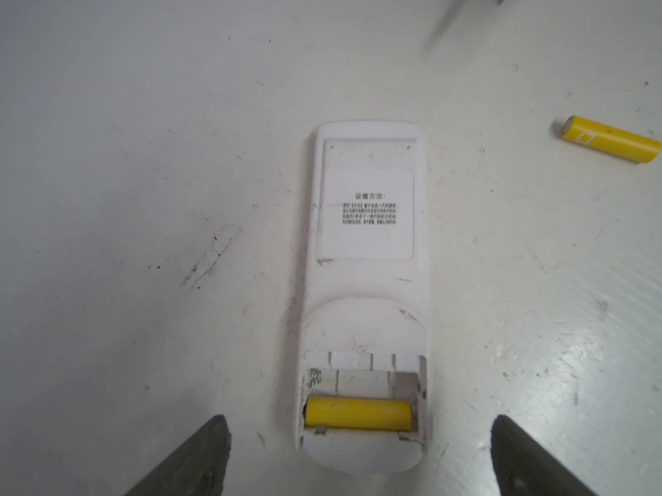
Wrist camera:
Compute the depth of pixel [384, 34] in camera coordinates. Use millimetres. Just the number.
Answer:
173
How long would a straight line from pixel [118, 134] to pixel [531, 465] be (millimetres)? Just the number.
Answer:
237
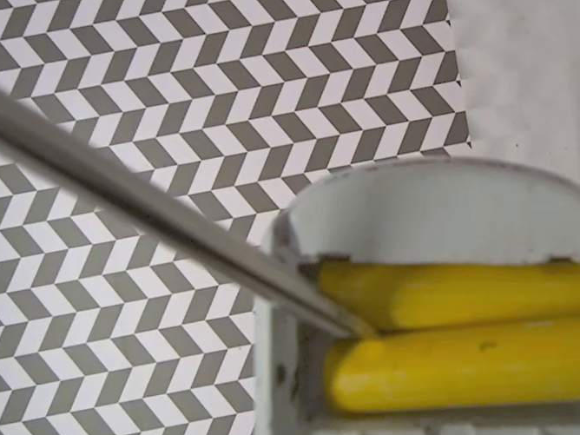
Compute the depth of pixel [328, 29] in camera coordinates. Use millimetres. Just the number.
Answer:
490
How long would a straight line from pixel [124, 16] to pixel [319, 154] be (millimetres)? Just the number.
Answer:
201
